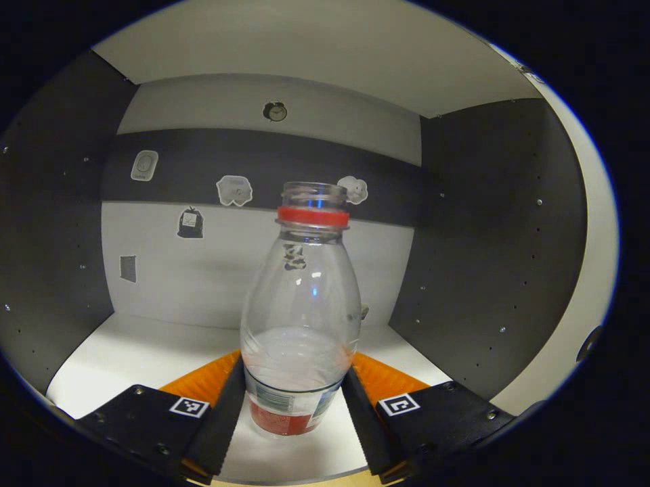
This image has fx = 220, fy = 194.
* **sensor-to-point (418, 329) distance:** 11.5 inches
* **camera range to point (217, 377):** 3.5 inches
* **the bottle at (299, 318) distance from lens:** 3.5 inches
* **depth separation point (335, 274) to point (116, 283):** 4.3 inches
